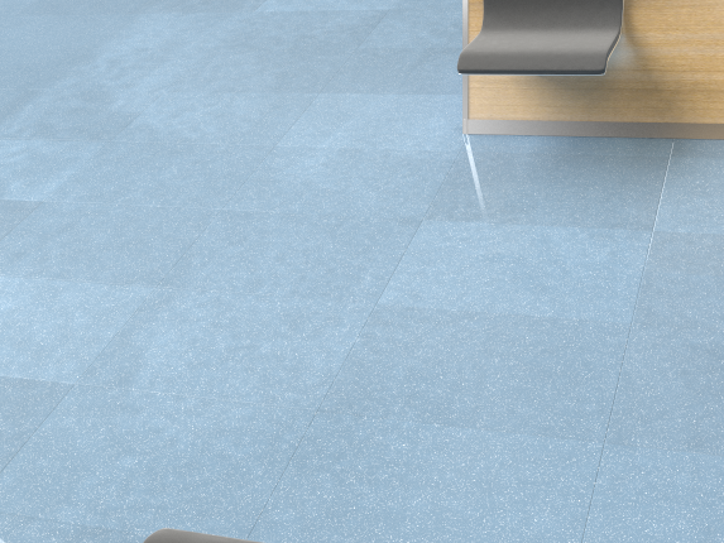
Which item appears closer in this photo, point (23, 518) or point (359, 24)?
point (23, 518)

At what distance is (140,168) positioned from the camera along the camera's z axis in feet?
14.2

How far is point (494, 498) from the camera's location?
256 cm

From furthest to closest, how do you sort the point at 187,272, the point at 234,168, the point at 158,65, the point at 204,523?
the point at 158,65 > the point at 234,168 > the point at 187,272 > the point at 204,523

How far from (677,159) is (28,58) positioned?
333 cm

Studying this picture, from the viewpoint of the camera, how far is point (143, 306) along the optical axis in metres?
3.47

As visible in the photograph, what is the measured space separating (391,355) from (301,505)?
1.94 ft

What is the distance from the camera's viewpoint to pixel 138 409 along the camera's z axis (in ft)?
9.93

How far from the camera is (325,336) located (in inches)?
126

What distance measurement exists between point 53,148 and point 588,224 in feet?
7.47

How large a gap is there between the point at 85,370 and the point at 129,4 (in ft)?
11.2

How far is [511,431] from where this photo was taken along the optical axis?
274cm

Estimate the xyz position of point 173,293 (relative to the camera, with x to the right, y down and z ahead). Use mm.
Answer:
(-587, 69, 3506)

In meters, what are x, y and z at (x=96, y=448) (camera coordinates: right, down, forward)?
(-0.68, 0.46, 2.91)

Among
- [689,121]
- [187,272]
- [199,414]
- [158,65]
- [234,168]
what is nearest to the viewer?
[199,414]

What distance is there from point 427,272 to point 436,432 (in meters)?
0.74

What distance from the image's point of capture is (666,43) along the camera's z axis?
12.6ft

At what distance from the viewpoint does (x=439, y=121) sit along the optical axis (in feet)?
14.1

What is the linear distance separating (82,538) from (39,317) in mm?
1045

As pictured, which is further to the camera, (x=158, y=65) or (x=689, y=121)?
(x=158, y=65)

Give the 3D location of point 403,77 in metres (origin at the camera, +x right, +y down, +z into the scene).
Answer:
(0.18, -0.82, 4.72)

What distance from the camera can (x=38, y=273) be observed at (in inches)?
147

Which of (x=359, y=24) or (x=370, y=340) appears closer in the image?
(x=370, y=340)
